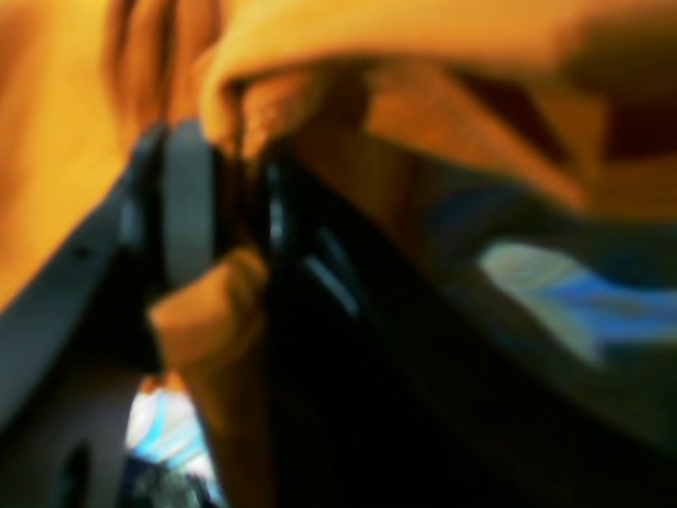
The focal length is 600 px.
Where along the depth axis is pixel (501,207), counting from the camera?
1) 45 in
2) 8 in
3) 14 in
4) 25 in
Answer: 2) 8 in
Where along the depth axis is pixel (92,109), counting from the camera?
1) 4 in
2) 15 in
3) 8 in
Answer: 3) 8 in
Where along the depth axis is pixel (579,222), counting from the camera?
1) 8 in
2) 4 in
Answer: 1) 8 in
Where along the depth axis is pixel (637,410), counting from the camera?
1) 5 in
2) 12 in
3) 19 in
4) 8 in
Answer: 4) 8 in
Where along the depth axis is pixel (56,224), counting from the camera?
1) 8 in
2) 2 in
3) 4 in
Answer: 1) 8 in
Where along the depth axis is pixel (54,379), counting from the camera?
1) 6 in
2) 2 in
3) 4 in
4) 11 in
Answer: 2) 2 in
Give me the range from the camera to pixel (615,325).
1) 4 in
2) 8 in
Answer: 2) 8 in
